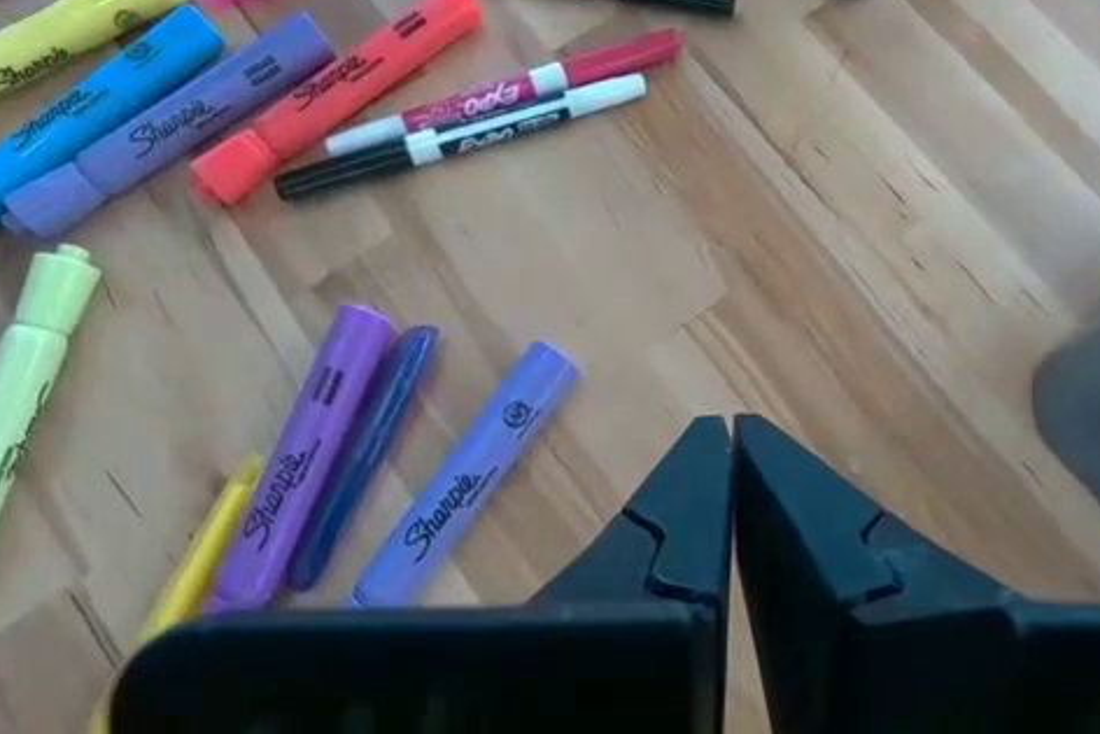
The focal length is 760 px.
Tell me the distance between the camera and the purple marker near (280, 59). Roughly is fine.
269 millimeters
Give me a length estimate for the purple marker near (280, 59). Roughly is fine.
120 millimeters
